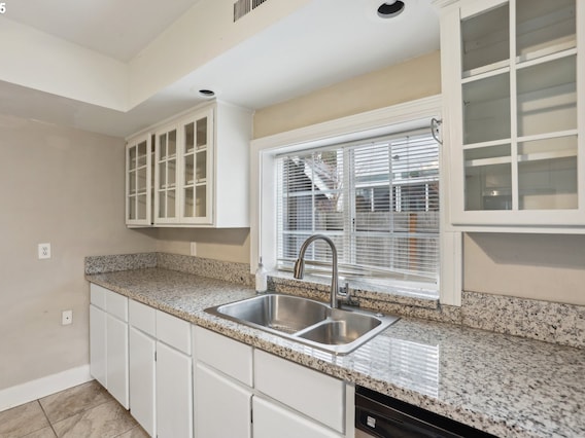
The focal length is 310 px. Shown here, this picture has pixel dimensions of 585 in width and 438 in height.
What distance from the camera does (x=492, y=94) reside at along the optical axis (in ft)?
3.48

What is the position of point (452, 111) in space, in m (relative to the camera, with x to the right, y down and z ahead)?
(0.55, -0.37, 1.09)

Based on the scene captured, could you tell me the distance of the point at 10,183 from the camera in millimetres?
2296

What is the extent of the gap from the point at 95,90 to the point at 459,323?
8.08 ft

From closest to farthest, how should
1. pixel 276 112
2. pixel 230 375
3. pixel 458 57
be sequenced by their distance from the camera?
1. pixel 458 57
2. pixel 230 375
3. pixel 276 112

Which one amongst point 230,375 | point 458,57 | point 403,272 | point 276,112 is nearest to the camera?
point 458,57

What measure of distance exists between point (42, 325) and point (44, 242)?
0.65m

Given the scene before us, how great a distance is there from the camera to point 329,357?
41.2 inches

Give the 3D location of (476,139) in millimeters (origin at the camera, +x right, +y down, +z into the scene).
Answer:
(627, -273, 1080)

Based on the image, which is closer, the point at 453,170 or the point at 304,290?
the point at 453,170

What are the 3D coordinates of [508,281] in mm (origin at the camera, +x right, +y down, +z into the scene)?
(853, 246, 1252)

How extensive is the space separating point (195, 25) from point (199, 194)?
3.29 ft

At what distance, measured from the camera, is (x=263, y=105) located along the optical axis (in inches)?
83.8

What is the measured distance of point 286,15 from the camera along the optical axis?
3.90ft

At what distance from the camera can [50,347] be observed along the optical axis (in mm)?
2445

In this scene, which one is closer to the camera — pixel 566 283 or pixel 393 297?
pixel 566 283

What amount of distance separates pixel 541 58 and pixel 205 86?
5.06 feet

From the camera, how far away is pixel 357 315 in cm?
150

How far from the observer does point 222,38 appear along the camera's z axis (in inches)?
57.1

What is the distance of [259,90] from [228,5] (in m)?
0.50

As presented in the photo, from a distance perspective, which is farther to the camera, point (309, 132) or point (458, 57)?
point (309, 132)

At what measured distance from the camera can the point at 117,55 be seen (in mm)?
2043

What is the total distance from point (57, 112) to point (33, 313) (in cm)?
152
